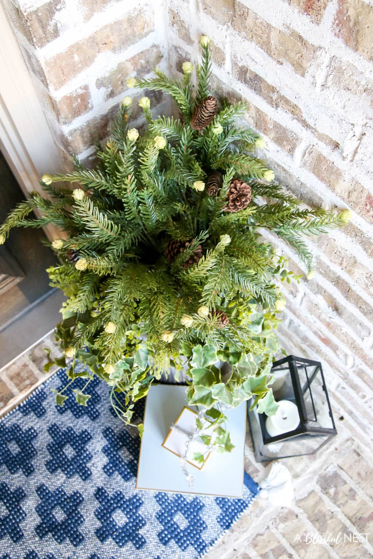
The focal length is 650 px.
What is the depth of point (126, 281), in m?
1.191
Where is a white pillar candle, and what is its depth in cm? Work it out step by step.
Position in the image: (283, 419)
Edges: (269, 435), (294, 404)
Apparent span = √((294 - 269)² + (435 - 404)²) = 40 px
Actual span ≈ 8.9 cm
Distance from the camera = focal length · actual span / apparent span = 650 · 8.9 / 40 = 144.6 cm
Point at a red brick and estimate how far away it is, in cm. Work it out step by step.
Position in the image: (97, 46)
Edges: (47, 76), (150, 15)
Apparent span = √((150 - 47)² + (76 - 15)²) = 120 px
Actual span ≈ 21.4 cm
Distance from the camera = focal length · actual span / apparent span = 650 · 21.4 / 120 = 115.9 cm
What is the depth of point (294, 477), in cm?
160.0
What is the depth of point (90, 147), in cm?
129.8
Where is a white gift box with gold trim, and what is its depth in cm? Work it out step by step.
Position in the image: (168, 461)
Edges: (144, 417), (241, 490)
Apparent span = √((241 - 144)² + (490 - 417)²) = 121 px
Actual span ≈ 27.7 cm
Distance from the camera = focal length · actual span / apparent span = 650 · 27.7 / 121 = 148.8 cm
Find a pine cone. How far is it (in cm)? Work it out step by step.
Position in the image: (181, 248)
Edges: (166, 247), (200, 256)
Apparent span = √((200 - 166)² + (256 - 247)²) = 35 px
Actual span ≈ 6.6 cm
Distance from the camera = focal length · actual span / apparent span = 650 · 6.6 / 35 = 122.6 cm
